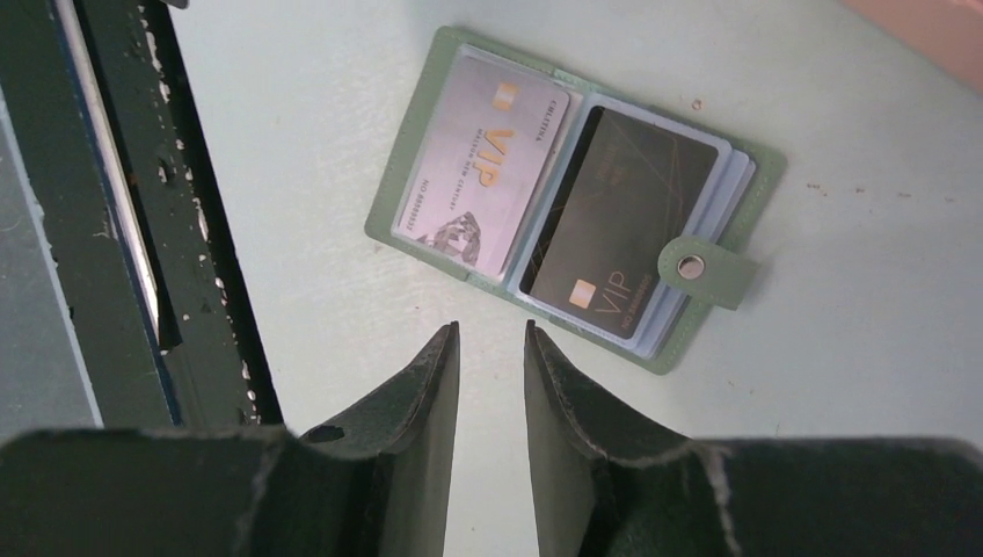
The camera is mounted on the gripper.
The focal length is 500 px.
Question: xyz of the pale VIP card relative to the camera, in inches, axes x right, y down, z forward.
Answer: (0.1, -2.9, 8.7)

